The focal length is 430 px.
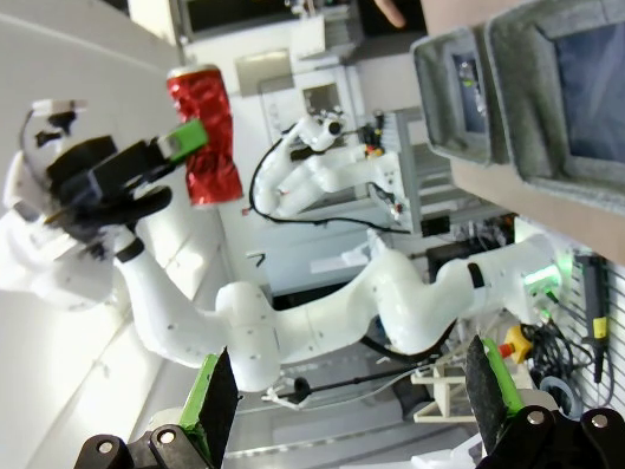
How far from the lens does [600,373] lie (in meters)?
0.67

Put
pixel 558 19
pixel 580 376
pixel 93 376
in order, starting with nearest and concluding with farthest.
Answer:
pixel 558 19 → pixel 580 376 → pixel 93 376

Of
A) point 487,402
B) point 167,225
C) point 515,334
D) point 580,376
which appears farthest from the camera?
point 167,225

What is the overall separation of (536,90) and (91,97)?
10.162ft

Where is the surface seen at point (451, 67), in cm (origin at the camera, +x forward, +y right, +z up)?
(80.0, 27.9, 33.8)

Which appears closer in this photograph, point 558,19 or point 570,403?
point 558,19

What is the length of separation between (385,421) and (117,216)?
13.877ft

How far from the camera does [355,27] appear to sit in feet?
7.48

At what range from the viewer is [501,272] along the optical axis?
2.716ft

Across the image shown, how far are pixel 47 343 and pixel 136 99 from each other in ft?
8.56

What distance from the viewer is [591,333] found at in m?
0.67

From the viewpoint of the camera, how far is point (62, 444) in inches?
65.33

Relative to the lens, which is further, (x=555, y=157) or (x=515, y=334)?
(x=515, y=334)

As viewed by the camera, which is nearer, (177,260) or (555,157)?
(555,157)

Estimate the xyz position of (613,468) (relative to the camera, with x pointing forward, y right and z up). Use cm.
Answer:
(6.7, 6.5, -5.1)

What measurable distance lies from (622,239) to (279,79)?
571.6 centimetres

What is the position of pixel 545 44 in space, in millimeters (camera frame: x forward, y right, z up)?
(464, 297, 247)

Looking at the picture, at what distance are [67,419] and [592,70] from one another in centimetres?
234.3

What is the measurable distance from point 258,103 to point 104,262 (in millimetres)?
5591

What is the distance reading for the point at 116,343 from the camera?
8.112ft

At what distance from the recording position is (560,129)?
490mm

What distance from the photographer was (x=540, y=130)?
50.2 cm

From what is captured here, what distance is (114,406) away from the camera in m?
2.23
